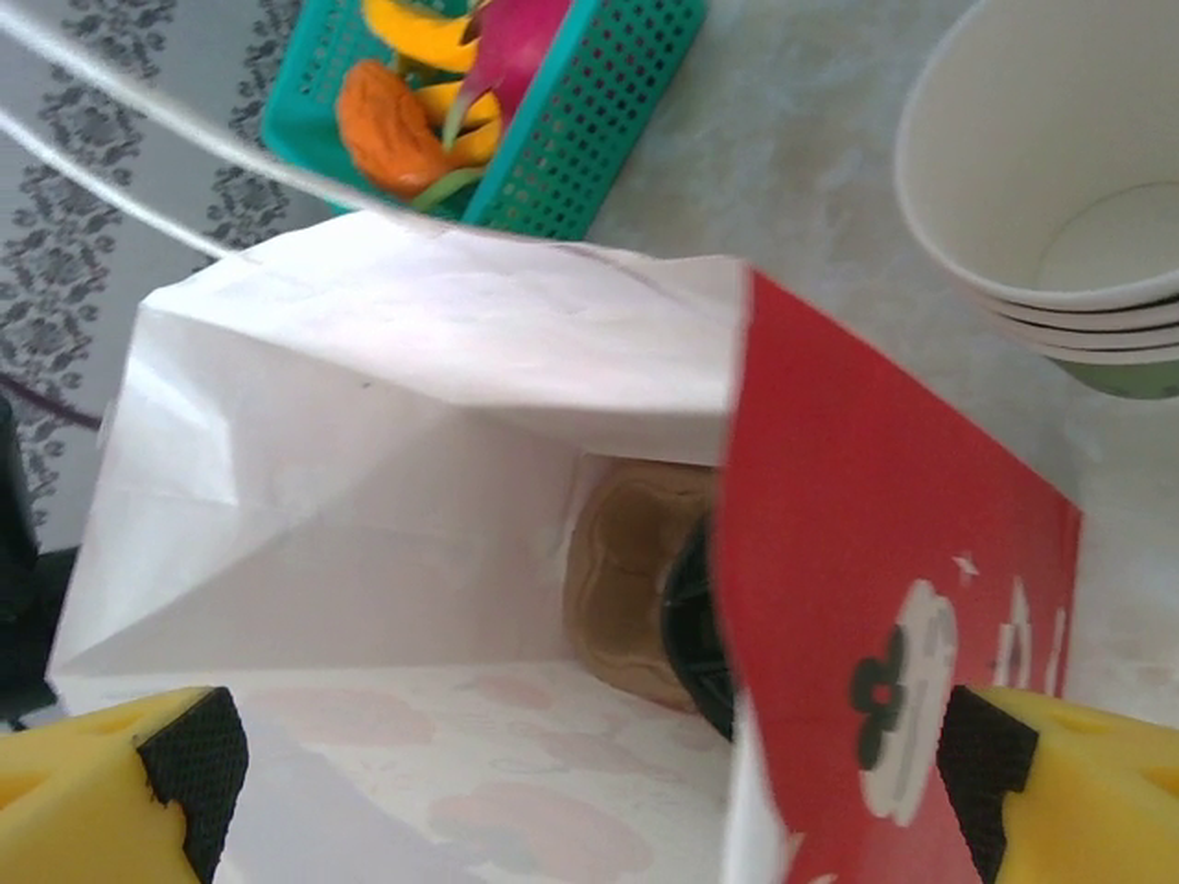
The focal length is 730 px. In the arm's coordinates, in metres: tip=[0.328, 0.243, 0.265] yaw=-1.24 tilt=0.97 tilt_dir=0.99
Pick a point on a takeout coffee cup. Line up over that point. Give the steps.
Takeout coffee cup: pixel (1038, 148)
Where the gripper would land: (1028, 665)
Offset right in the image ≈ 0.045 m
Offset up in the image ≈ 0.146 m
Image right, in the arm's axes = (cos(yaw), sin(yaw)) = (cos(-1.24), sin(-1.24)) = (0.325, -0.946)
Image up, in the arm's axes = (-sin(yaw), cos(yaw)) = (0.946, 0.325)
Move = offset right · image right + offset up · image up = 0.045 · (0.325, -0.946) + 0.146 · (0.946, 0.325) = (0.153, 0.005) m
Goal = tip + move = (0.328, 0.243) + (0.153, 0.005) = (0.481, 0.248) m
Length of the move = √(0.153² + 0.005²) = 0.153 m
Lined up before moving (within 0.02 m)? 0.153 ≥ 0.02, so no
